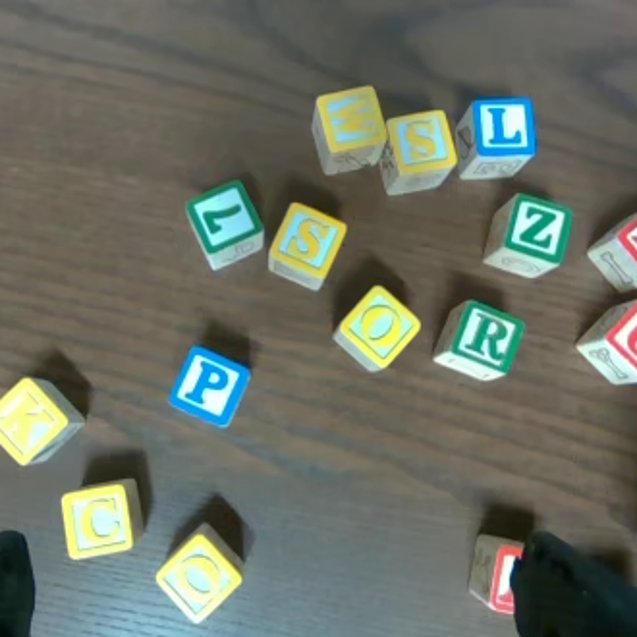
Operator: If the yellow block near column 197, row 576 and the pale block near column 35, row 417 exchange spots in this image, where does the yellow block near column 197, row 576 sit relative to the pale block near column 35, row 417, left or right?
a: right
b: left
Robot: b
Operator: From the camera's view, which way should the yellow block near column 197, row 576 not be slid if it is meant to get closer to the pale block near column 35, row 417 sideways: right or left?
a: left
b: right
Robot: b
